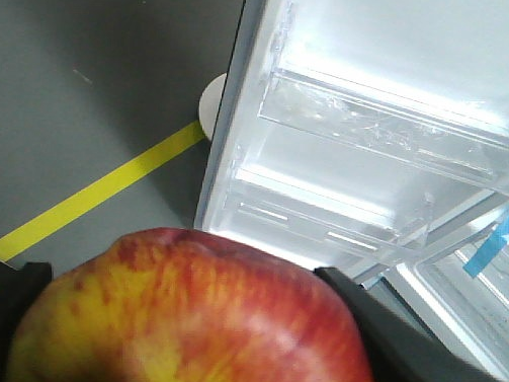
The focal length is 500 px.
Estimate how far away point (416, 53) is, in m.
0.473
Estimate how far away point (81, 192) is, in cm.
118.0
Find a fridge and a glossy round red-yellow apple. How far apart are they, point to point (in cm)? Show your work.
Fridge: pixel (353, 179), depth ≈ 70.7 cm
Glossy round red-yellow apple: pixel (187, 331), depth ≈ 8.2 cm
Offset in the image plane ≈ 23.8 cm
Depth offset = 70.7 − 8.2 = 62.5 cm
Straight-line distance = √(offset in the image plane² + depth offset²) = √(23.8² + 62.5²) = 66.9 cm
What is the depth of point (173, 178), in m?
1.211
